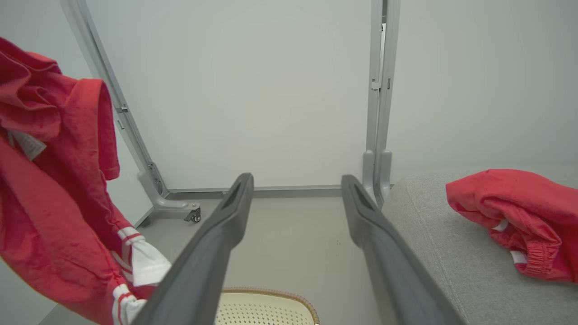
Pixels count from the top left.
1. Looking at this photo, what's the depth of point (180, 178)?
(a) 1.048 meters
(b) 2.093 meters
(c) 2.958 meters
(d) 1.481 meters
(a)
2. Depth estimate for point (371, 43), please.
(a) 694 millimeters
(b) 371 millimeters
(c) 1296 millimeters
(a)
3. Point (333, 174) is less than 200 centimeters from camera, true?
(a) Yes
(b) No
(a)
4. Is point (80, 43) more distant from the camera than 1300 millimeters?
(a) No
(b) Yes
(a)
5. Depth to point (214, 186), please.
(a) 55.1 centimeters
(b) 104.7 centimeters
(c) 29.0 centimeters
(b)
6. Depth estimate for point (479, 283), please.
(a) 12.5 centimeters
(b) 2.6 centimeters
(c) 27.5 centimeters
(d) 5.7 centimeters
(c)
